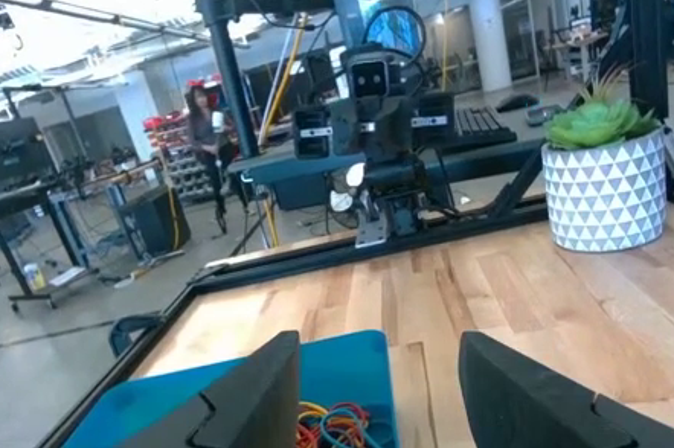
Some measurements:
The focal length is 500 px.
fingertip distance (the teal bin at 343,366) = 32.2 centimeters.
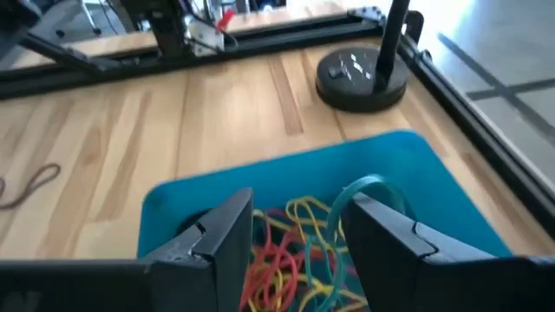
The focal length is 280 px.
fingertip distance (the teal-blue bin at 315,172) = 16.7 centimeters.
